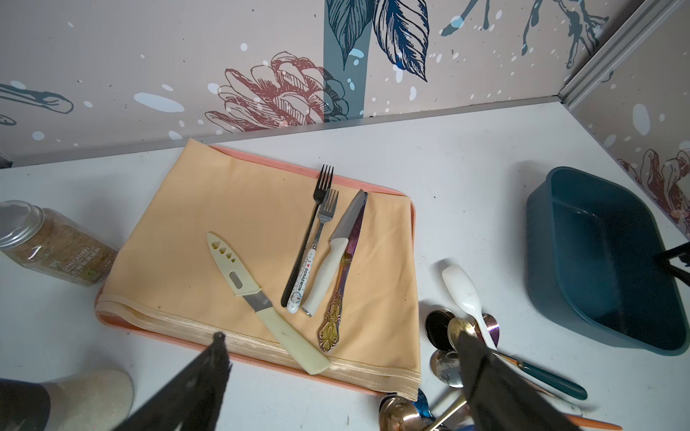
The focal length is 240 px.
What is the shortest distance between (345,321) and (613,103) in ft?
2.528

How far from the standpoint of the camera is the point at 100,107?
0.380m

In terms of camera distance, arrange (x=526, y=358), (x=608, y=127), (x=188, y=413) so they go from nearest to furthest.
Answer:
(x=188, y=413), (x=526, y=358), (x=608, y=127)

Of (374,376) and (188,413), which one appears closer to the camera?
(188,413)

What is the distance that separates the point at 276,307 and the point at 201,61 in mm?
364

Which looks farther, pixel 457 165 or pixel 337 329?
pixel 457 165

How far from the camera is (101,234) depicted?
1.096ft

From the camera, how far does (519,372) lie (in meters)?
0.311

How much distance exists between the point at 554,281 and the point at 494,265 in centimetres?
7.8

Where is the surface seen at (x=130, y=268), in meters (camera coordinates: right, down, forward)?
(-0.263, 0.066, 0.298)

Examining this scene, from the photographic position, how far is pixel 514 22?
0.475 m

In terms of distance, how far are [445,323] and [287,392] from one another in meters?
0.208

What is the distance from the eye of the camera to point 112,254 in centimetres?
30.7

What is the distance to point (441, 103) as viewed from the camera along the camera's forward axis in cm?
56.8

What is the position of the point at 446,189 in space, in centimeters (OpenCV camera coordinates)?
(18.4, -3.6, 43.7)

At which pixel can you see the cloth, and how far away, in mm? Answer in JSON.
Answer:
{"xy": [223, 209], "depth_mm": 366}

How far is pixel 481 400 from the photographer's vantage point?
8.0 cm

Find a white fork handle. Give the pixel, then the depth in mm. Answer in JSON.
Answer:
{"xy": [300, 280], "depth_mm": 319}

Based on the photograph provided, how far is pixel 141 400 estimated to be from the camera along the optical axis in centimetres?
25.9
